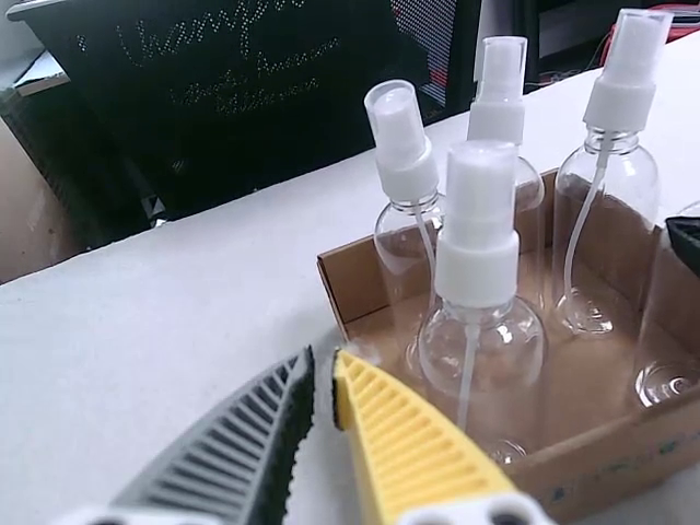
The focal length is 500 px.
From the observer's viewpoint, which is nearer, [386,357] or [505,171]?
[505,171]

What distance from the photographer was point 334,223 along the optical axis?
1.110 feet

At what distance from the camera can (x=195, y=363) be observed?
27.4cm

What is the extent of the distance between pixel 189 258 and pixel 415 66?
1.055ft

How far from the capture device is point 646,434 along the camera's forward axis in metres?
0.155

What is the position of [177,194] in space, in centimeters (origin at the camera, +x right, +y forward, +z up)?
(-16.8, 50.1, 6.5)

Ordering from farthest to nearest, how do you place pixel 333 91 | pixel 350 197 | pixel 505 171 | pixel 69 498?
pixel 333 91, pixel 350 197, pixel 69 498, pixel 505 171

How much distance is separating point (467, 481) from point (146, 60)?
435 mm

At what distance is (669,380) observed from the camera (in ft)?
0.687

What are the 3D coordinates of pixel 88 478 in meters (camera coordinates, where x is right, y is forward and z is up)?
(-0.122, 0.237, -0.105)

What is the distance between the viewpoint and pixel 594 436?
147mm

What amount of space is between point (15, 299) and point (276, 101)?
279 millimetres

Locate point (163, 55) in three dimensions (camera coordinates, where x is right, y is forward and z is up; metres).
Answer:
(-0.153, 0.421, 0.173)

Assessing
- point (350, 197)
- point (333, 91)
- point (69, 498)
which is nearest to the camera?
point (69, 498)

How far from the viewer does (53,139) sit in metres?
0.799

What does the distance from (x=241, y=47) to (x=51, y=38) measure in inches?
5.81

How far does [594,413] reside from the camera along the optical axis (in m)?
0.210

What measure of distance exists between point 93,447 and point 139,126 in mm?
299

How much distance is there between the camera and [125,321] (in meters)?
0.309

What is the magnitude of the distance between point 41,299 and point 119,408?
128 millimetres

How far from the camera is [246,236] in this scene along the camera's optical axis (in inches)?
13.67

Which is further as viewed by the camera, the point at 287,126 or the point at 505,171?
the point at 287,126

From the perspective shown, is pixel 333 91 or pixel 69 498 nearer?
pixel 69 498
